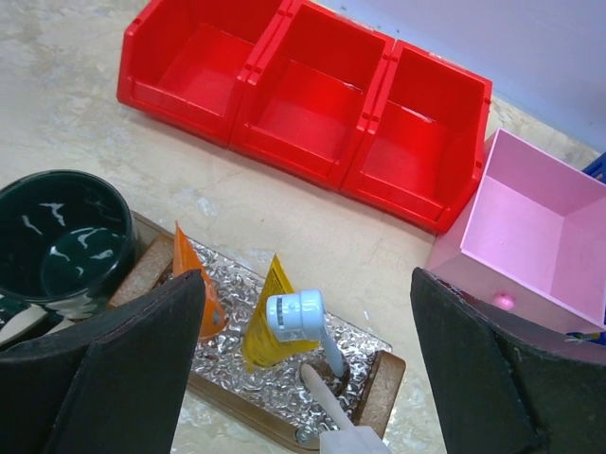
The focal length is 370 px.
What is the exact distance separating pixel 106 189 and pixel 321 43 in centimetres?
30.6

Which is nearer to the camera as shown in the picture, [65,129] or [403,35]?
[65,129]

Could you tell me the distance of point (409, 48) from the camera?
1.332ft

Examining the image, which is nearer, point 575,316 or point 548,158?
point 575,316

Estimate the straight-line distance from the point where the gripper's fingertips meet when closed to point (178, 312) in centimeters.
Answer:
5.2

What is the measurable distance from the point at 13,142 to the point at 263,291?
33.4 centimetres

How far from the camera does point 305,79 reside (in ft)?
1.52

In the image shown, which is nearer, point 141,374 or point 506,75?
point 141,374

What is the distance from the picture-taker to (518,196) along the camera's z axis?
18.10 inches

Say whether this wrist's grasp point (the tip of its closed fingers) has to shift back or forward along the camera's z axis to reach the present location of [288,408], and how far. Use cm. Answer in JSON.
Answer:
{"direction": "forward", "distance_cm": 8.7}

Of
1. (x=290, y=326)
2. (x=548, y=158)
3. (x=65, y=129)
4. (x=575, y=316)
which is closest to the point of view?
(x=290, y=326)

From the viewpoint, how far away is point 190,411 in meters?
0.30

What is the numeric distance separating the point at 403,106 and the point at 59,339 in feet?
1.54

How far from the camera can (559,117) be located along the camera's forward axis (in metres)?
0.54

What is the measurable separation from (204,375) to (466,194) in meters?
0.29

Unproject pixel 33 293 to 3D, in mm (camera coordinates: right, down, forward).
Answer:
(-192, 42, 255)

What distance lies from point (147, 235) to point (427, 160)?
12.85 inches

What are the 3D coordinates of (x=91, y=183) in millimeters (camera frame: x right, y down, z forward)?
(-149, -33, 251)

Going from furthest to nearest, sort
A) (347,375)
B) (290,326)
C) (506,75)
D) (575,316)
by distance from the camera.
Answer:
(506,75) → (575,316) → (347,375) → (290,326)

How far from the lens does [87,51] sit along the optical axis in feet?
1.36

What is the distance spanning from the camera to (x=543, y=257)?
43.3cm

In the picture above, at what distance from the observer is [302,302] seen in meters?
0.14

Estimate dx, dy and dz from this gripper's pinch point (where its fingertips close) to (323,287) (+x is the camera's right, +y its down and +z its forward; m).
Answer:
(0.014, 0.036, 0.220)

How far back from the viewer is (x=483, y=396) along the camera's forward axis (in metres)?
0.09

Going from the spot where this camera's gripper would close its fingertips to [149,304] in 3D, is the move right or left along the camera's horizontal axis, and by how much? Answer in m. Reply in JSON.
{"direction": "left", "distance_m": 0.044}

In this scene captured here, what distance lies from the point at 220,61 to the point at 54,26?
187 mm

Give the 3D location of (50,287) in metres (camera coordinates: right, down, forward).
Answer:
(-0.196, 0.041, 0.278)
